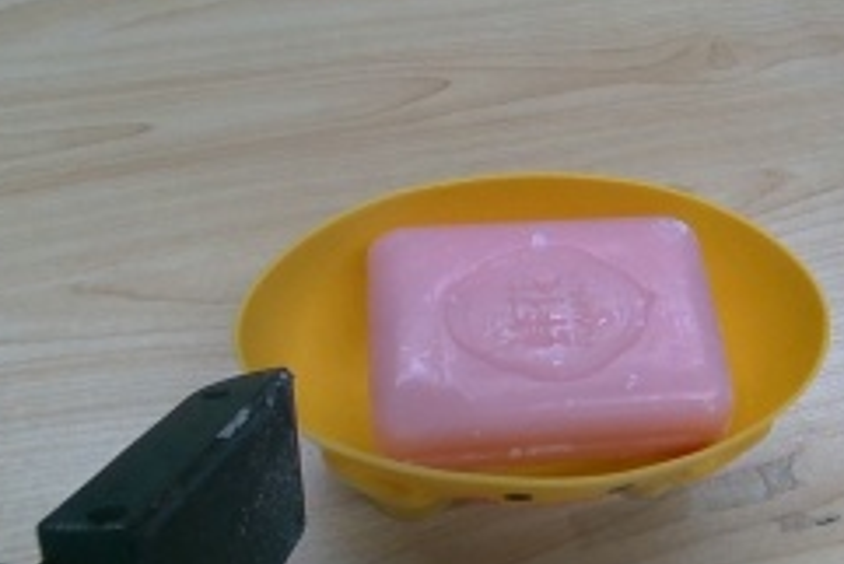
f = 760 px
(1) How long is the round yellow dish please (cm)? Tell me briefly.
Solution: That's around 12.6 centimetres.
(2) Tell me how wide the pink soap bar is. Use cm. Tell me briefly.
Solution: Looks like 7.4 centimetres.
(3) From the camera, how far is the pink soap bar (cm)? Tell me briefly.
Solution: Estimated at 16.0 centimetres.
